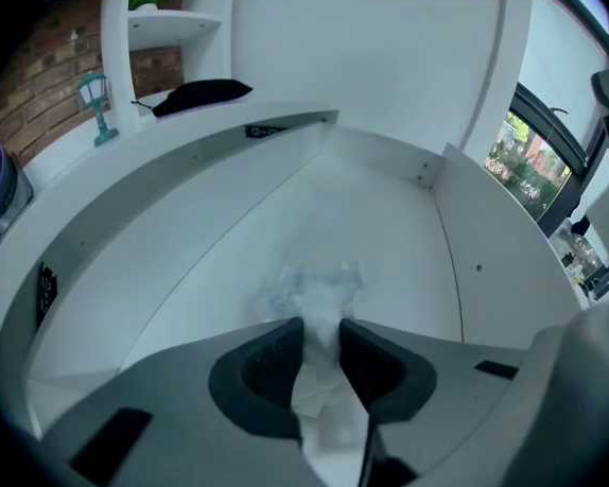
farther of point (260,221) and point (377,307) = Point (260,221).
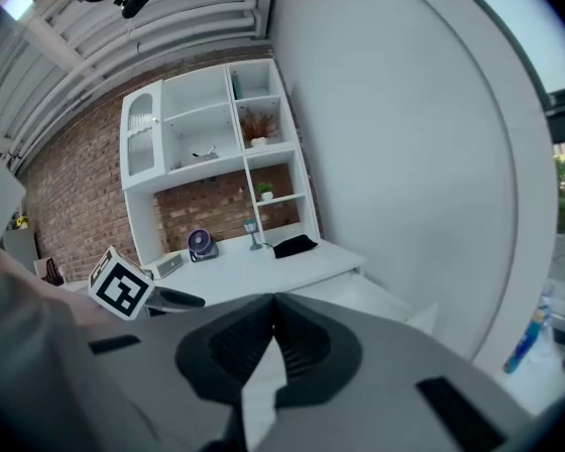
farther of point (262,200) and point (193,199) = Point (193,199).
